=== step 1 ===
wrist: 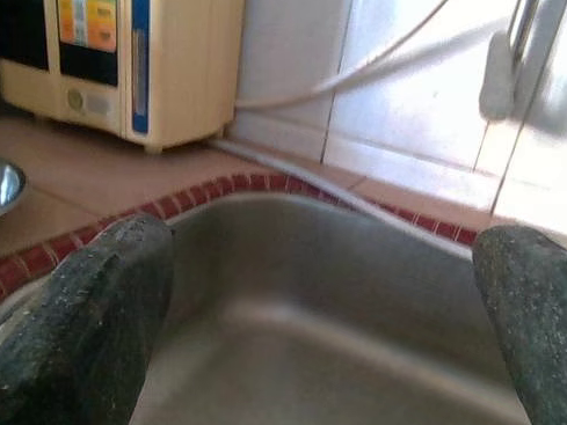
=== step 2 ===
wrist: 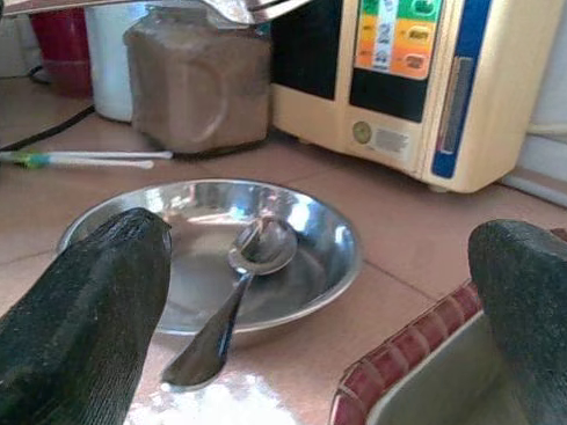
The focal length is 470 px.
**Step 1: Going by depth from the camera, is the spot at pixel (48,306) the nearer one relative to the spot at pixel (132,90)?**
yes

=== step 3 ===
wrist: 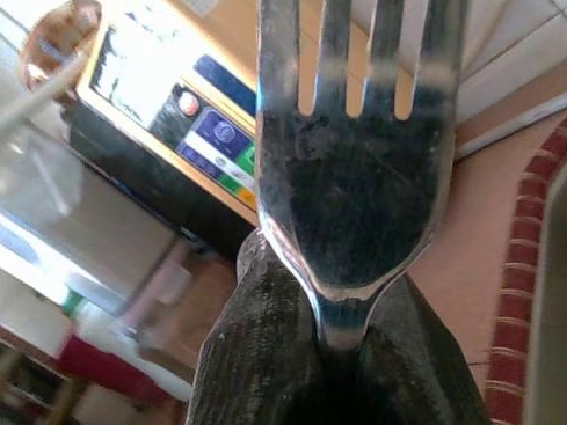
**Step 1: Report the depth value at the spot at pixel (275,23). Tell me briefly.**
Looks like 50.9 centimetres.

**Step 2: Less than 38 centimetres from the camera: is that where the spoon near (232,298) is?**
yes

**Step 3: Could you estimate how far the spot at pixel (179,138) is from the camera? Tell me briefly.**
Looks like 37.4 centimetres.

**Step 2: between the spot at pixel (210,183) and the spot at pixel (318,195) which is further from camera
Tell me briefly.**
The spot at pixel (318,195), I'd say.

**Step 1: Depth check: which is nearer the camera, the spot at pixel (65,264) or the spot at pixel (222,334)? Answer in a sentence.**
That would be the spot at pixel (65,264).

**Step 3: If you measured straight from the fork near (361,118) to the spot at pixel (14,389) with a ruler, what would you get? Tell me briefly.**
Just about 63.2 centimetres.

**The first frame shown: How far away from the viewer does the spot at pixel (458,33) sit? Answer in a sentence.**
The camera is 43.0 centimetres from the spot at pixel (458,33).

